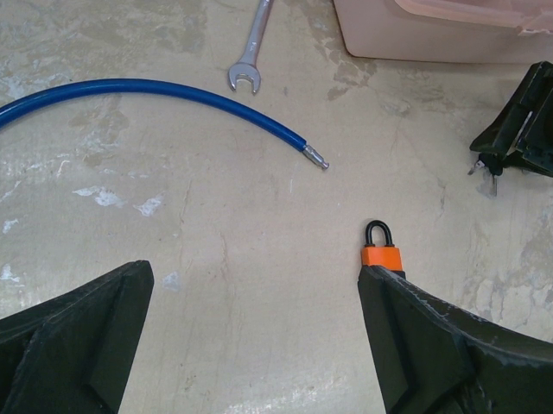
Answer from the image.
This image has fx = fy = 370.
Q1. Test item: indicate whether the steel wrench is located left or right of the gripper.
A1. Left.

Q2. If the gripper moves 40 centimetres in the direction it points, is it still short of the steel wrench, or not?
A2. No.

